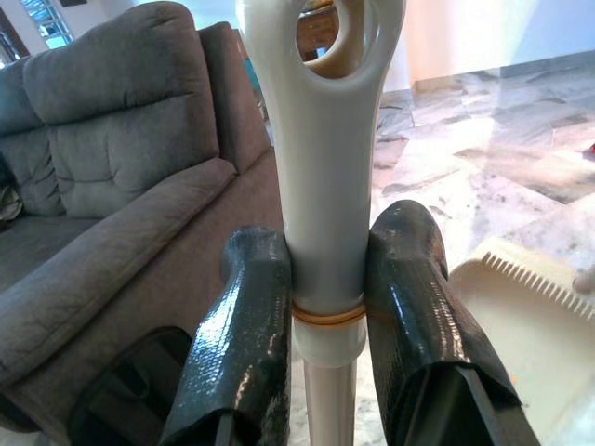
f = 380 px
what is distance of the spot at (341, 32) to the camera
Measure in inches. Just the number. 3.0
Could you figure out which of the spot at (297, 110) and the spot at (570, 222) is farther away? spot at (570, 222)
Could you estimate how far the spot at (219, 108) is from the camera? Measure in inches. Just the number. 39.3
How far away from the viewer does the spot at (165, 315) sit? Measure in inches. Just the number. 32.7
